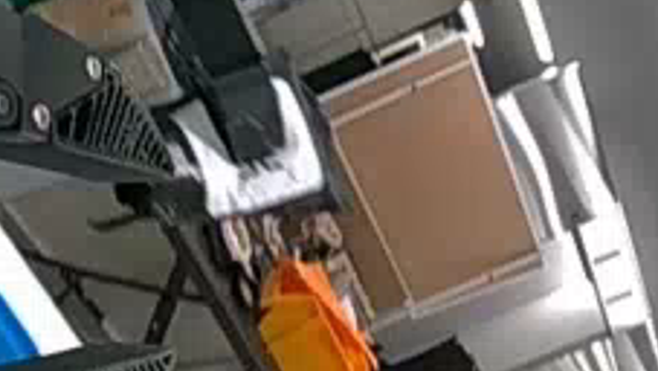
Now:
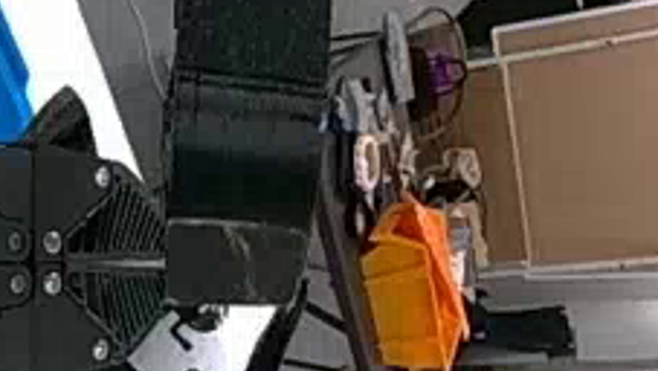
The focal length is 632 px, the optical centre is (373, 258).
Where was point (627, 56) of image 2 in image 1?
[433, 96]
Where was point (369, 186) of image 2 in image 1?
[245, 258]
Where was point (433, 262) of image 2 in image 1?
[325, 308]
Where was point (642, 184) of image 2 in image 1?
[483, 200]
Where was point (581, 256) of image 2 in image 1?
[453, 280]
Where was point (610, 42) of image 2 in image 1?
[415, 86]
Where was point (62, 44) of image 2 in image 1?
out of view
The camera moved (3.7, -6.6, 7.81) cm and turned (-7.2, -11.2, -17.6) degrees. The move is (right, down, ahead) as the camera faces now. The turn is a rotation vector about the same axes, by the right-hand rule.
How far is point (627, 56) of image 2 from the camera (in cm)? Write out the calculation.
Match in image 1: (433, 96)
Lens distortion: small
Corrected for the turn = (433, 96) rotated by (7.2, 11.2, 17.6) degrees = (629, 48)
Disparity in y = 48 - 56 = -8 px, too small to triangulate
Depth by eye ≈ 305.7 cm
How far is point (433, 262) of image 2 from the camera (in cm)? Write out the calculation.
Match in image 1: (325, 308)
Lens distortion: small
Corrected for the turn = (325, 308) rotated by (7.2, 11.2, 17.6) degrees = (446, 232)
Disparity in y = 232 - 262 = -30 px
Pixels from centre = 232 - 258 = -26 px
Depth = (focal length × move down - pixels from centre × move ahead) / disparity = (632 × (-6.6) - (-26) × 7.81) / (-30) = (-4171.2 - (-203.06)) / (-30) = -3968.14 / (-30) = 132.3 cm
